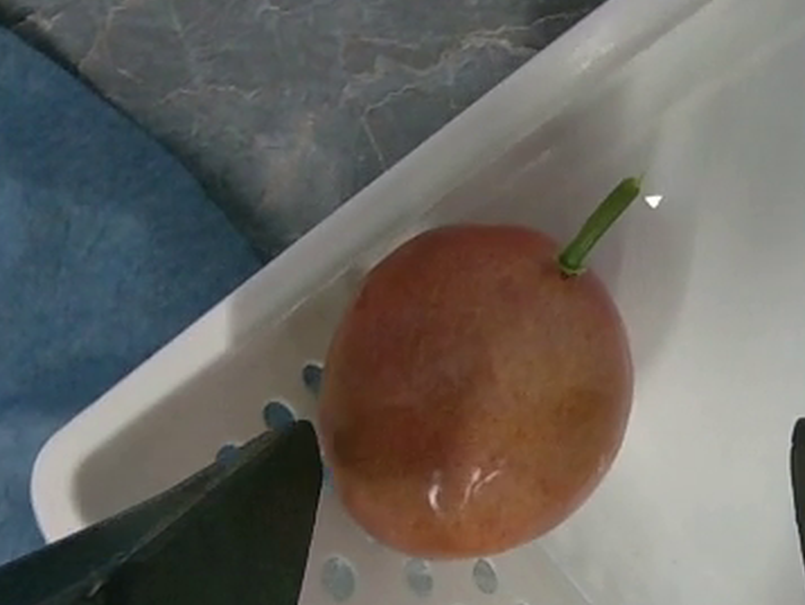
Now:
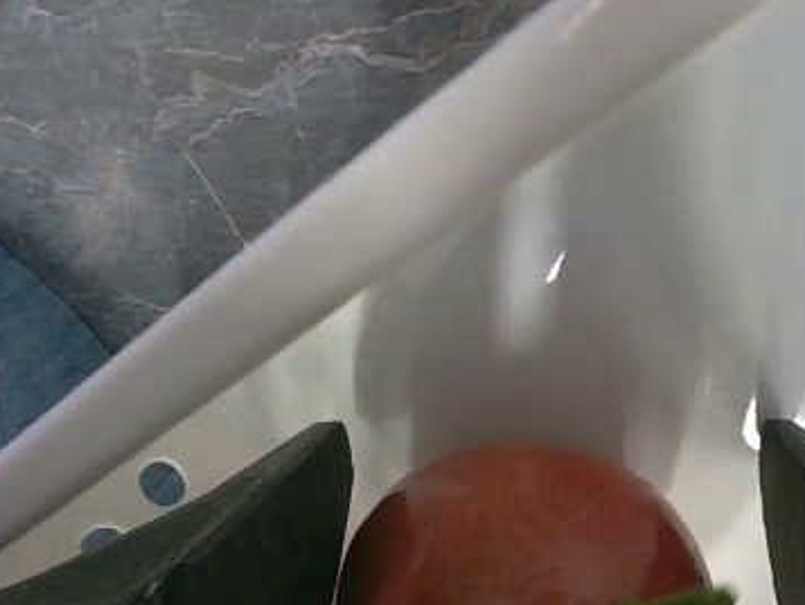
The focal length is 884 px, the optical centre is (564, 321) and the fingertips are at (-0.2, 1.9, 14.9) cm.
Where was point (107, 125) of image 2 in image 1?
[305, 94]
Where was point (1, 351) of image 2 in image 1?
[205, 260]
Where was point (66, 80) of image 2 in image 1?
[280, 59]
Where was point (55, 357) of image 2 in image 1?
[237, 273]
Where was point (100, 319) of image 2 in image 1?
[269, 253]
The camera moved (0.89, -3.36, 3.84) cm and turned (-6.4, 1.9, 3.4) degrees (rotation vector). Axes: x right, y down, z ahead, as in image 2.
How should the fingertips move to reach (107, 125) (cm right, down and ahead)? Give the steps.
Match in image 1: (305, 94)
Lens distortion: small
Corrected for the turn = (305, 94) rotated by (6.4, -1.9, -3.4) degrees = (246, 0)
Disparity in x = 246 - 107 = 139 px
Pixels from centre = 246 - 564 = -318 px
Depth = (focal length × move right - pixels from centre × move ahead) / disparity = (884 × 0.89 - (-318) × 3.84) / 139 = (786.76 - (-1221.12)) / 139 = 2007.88 / 139 = 14.4 cm
Right of the camera = (x - centre x) × depth / focal length = (107 - 564) × 14.4 / 884 = -7.4 cm
Down from the camera = (y - centre y) × depth / focal length = (125 - 321) × 14.4 / 884 = -3.2 cm
From the fingertips = (right, down, depth) - fingertips = (-7.4, -3.2, 14.4) - (-0.2, 1.9, 14.9) = (-7.2, -5.1, -0.5) cm
Between the fingers? no
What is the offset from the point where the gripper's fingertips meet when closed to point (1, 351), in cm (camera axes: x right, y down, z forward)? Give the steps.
Match in image 1: (205, 260)
Lens distortion: small
Corrected for the turn = (205, 260) rotated by (6.4, -1.9, -3.4) degrees = (159, 181)
Disparity in y = 181 - 351 = -170 px
Pixels from centre = 181 - 321 = -140 px
Depth = (focal length × move down - pixels from centre × move ahead) / disparity = (884 × (-3.36) - (-140) × 3.84) / (-170) = (-2970.24 - (-537.6)) / (-170) = -2432.64 / (-170) = 14.3 cm
Right of the camera = (x - centre x) × depth / focal length = (1 - 564) × 14.3 / 884 = -9.1 cm
Down from the camera = (y - centre y) × depth / focal length = (351 - 321) × 14.3 / 884 = 0.5 cm
From the fingertips = (right, down, depth) - fingertips = (-9.1, 0.5, 14.3) - (-0.2, 1.9, 14.9) = (-8.9, -1.4, -0.6) cm
Between the fingers? no
